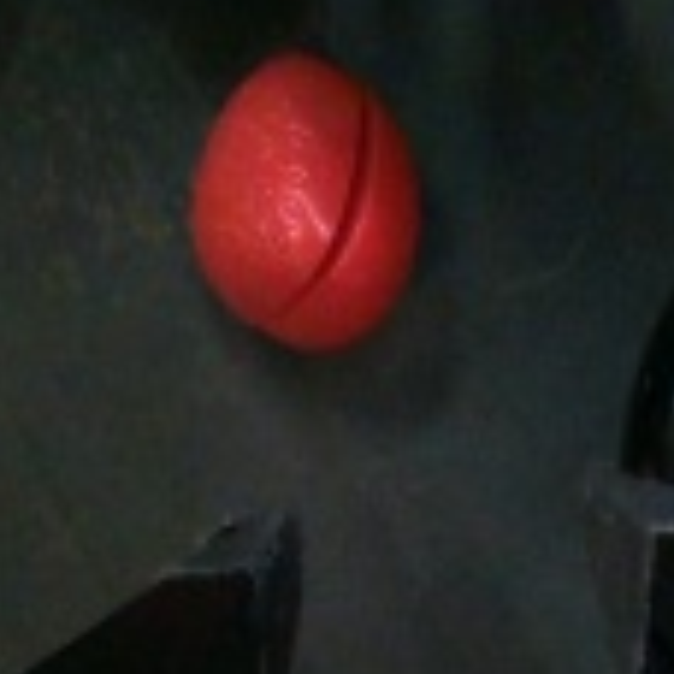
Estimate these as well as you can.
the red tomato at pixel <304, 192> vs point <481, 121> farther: Point <481, 121>.
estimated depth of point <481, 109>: 236mm.
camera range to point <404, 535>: 226mm.
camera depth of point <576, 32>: 235mm.
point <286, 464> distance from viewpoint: 232mm.
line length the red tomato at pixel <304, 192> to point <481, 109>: 61mm.
